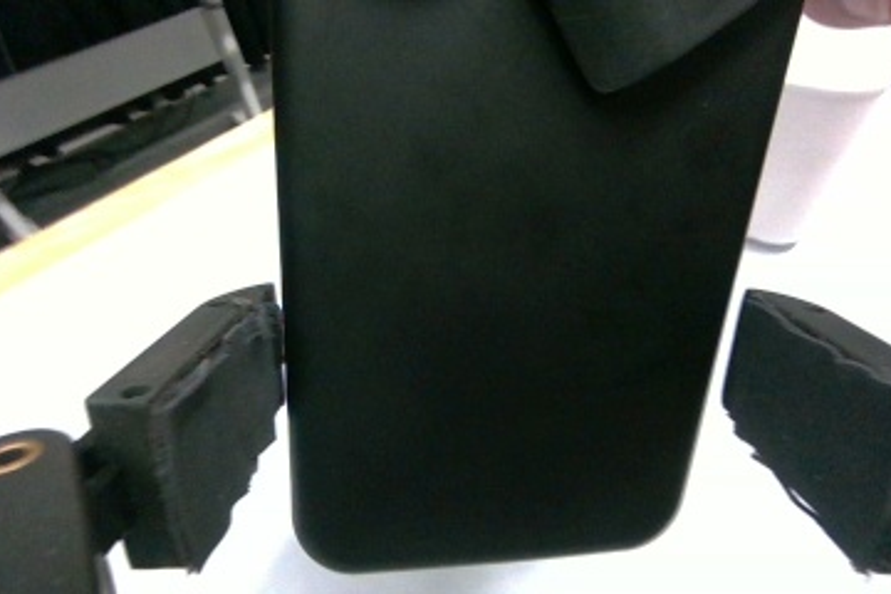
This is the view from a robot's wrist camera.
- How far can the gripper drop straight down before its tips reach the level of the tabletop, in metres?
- 0.122 m
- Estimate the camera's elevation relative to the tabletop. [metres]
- 0.209 m
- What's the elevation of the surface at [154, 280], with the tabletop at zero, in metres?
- 0.000 m
